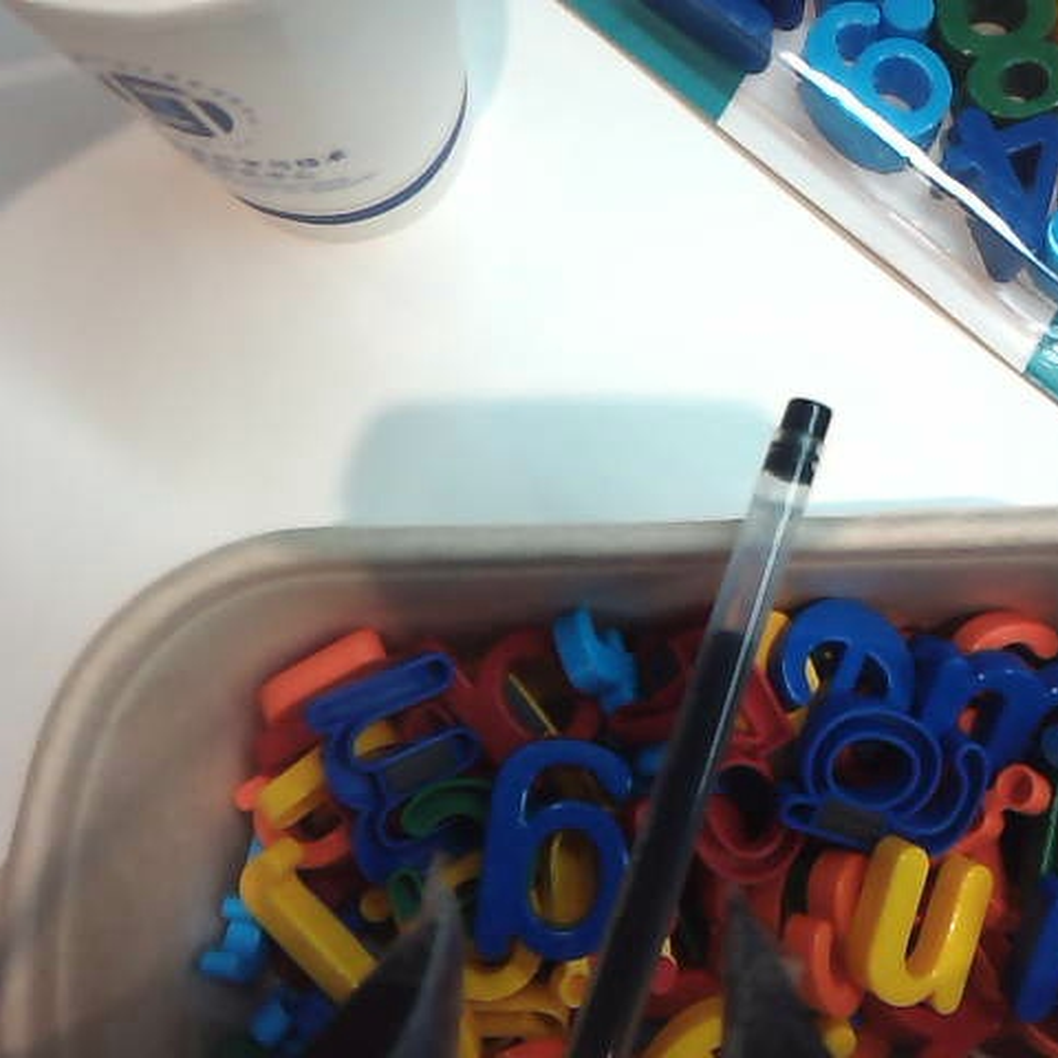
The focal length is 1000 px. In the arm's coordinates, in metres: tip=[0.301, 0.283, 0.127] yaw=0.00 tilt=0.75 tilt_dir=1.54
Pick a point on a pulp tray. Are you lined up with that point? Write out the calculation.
Pulp tray: at (142, 664)
Where the gripper would land if lowered vertically: (615, 846)
Gap right in the picture ≈ -0.068 m
Gap up in the picture ≈ 0.026 m
Picture right, in the arm's axes = (cos(yaw), sin(yaw)) = (cos(0.00), sin(0.00)) = (1.000, 0.000)
Picture up, in the arm's axes = (-sin(yaw), cos(yaw)) = (0.000, 1.000)
Move = gap right × picture right + gap up × picture up = -0.068 × (1.000, 0.000) + 0.026 × (0.000, 1.000) = (-0.068, 0.026) m
New position = tip + move = (0.301, 0.283) + (-0.068, 0.026) = (0.233, 0.309) m
Distance to move = √((-0.068)² + 0.026²) = 0.073 m
Lined up (within 0.02 m)? 0.073 ≥ 0.02, so no
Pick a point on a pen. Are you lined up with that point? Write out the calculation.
Pen: at (702, 739)
Where the gripper would land if lowered vertically: (615, 846)
Gap right in the picture ≈ 0.012 m
Gap up in the picture ≈ 0.017 m
Picture right, in the arm's axes = (cos(yaw), sin(yaw)) = (cos(0.00), sin(0.00)) = (1.000, 0.000)
Picture up, in the arm's axes = (-sin(yaw), cos(yaw)) = (0.000, 1.000)
Move = gap right × picture right + gap up × picture up = 0.012 × (1.000, 0.000) + 0.017 × (0.000, 1.000) = (0.012, 0.017) m
New position = tip + move = (0.301, 0.283) + (0.012, 0.017) = (0.313, 0.300) m
Distance to move = √(0.012² + 0.017²) = 0.021 m
Lined up (within 0.02 m)? 0.021 ≥ 0.02, so no
